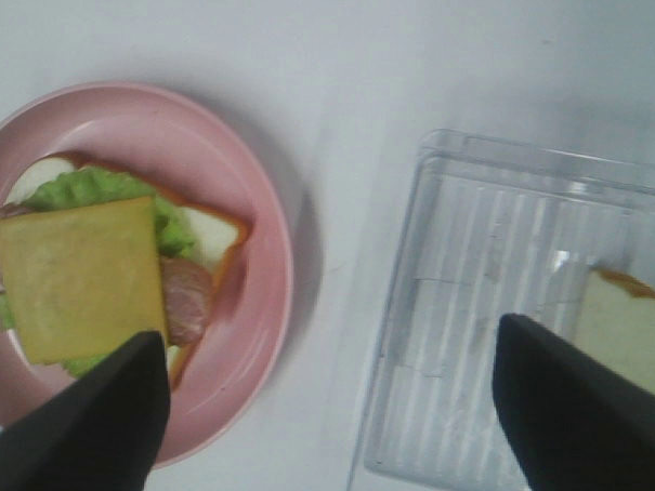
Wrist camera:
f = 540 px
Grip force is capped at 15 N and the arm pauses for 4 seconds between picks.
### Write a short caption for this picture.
A sandwich being put together next to a clear bin of bread.

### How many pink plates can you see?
One plate

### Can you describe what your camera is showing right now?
A pink plate holding an open sandwich of bread, lettuce, a brownish-red filling and a yellow square sits on a pale surface beside a clear container with a slice of bread in it, with two dark gripper fingers at the bottom.

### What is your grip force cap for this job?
My grip force is capped at 15 N.

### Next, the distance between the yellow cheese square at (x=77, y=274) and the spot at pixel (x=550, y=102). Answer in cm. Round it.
around 27 cm

